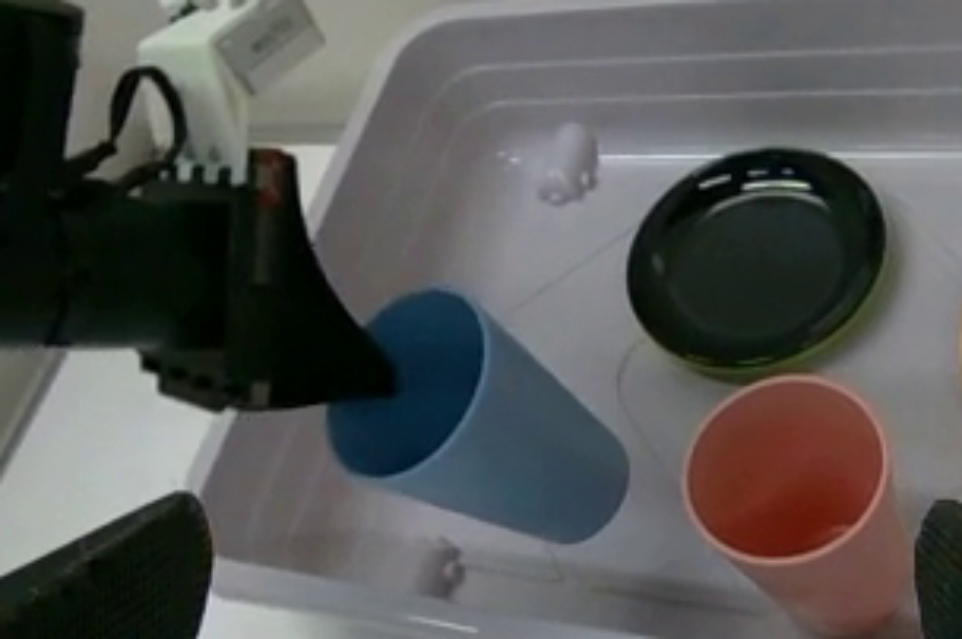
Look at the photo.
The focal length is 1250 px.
**Question:** Does the blue cup fit in 4 inches of space side to side? Answer yes or no.
**Answer:** yes

**Question:** Estimate the distance between the camera and the black plate. Tell me briefly.
**Answer:** Around 28.3 inches.

**Question:** i need the depth for the blue cup
Tell me briefly.
**Answer:** About 19.4 inches from the camera.

